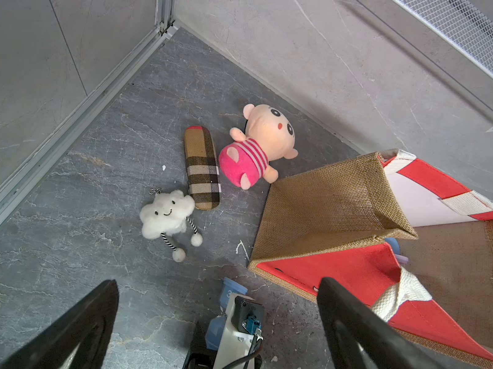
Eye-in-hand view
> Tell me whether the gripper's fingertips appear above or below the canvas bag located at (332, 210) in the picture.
below
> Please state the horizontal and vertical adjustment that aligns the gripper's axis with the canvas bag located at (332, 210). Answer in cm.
right by 17.2, down by 9.4
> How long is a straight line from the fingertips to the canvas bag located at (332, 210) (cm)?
27.4
